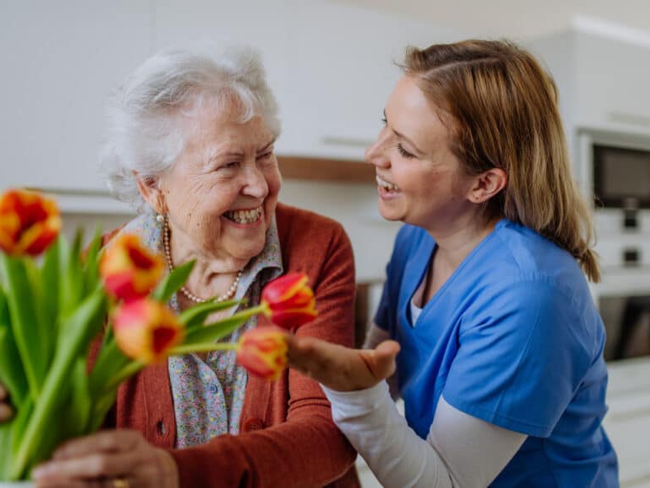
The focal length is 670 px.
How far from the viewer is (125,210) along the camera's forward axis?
2385 millimetres

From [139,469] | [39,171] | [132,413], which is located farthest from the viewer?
[39,171]

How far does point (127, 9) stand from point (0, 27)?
38 centimetres

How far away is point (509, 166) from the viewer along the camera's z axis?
3.84 ft

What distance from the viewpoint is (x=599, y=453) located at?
122cm

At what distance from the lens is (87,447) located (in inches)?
22.2

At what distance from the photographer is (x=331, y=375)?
72 centimetres

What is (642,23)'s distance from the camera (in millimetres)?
4032

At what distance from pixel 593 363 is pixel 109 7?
1.78 meters

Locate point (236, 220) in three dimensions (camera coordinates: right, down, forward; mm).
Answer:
(-148, -40, 1137)

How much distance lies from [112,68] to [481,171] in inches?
56.3

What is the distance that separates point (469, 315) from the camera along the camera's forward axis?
3.57ft

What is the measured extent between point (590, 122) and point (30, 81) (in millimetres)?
2265

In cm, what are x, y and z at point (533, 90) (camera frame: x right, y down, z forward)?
(36, -26, 115)

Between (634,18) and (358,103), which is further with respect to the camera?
(634,18)

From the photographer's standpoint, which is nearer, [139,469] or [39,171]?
[139,469]

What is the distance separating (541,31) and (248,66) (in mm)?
2909

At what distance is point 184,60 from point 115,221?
1660mm

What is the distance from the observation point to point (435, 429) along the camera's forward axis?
1.03 meters

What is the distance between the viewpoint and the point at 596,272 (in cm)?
127

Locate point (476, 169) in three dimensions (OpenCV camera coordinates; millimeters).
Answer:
(269, -132, 1190)

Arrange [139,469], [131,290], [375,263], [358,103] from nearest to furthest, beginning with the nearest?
[131,290] → [139,469] → [358,103] → [375,263]

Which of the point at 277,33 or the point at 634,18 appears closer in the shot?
the point at 277,33
